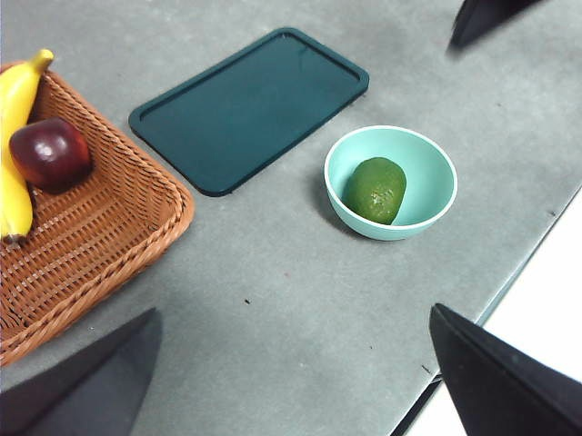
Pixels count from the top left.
Distance from the end of the fingers to the avocado near (375, 190), please. I need it in cm. A rough figure will do.
approx 27 cm
how much further forward from the jaw tips to the banana near (15, 98)
I need it in cm. A rough figure will do.
31 cm forward.
State whether the flat dark tray near (249, 107) appears left or right of the gripper.
Confirmed: left.
Before approaching the banana near (15, 98), how far must I move horizontally and vertically to be lined up? I need it in cm. A rough figure will do.
The move is 28 cm left and 4 cm up.
How far must the arm move sideways so the gripper is aligned with the dark round fruit near (49, 153)? I need it in cm. A rough figure will do.
It comes to 22 cm left.
In the direction the gripper is pointing, how far off is the flat dark tray near (249, 107)? I need it in cm. A rough figure will do.
About 40 cm, forward only.
my fingertips and the basket near (86, 236), less than 58 cm apart?
Yes
